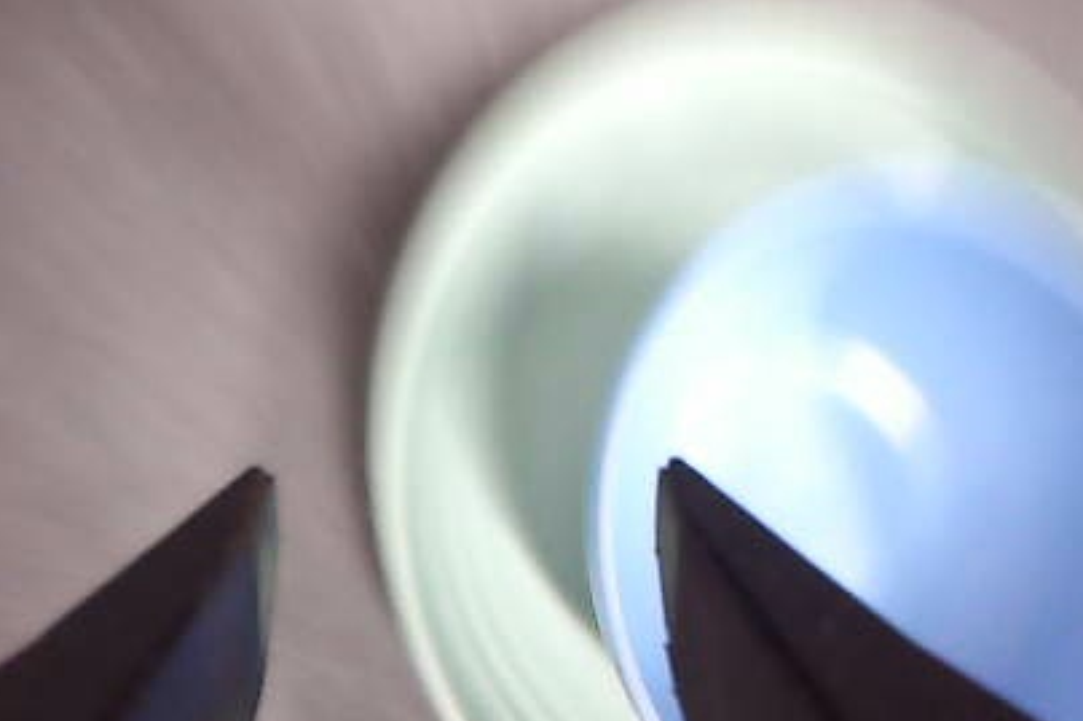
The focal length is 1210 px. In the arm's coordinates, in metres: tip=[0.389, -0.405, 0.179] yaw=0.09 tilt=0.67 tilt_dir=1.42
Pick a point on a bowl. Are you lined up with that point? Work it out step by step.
Bowl: pixel (907, 475)
Where the gripper would land if lowered straight down: (352, 536)
Offset right in the picture ≈ 0.132 m
Offset up in the picture ≈ 0.013 m
Picture right, in the arm's axes = (cos(yaw), sin(yaw)) = (cos(0.09), sin(0.09)) = (0.996, 0.090)
Picture up, in the arm's axes = (-sin(yaw), cos(yaw)) = (-0.090, 0.996)
Move = offset right · picture right + offset up · picture up = 0.132 · (0.996, 0.090) + 0.013 · (-0.090, 0.996) = (0.130, 0.025) m
Goal = tip + move = (0.389, -0.405) + (0.130, 0.025) = (0.519, -0.380) m
Distance to move = √(0.130² + 0.025²) = 0.132 m
Lined up (within 0.02 m)? 0.132 ≥ 0.02, so no
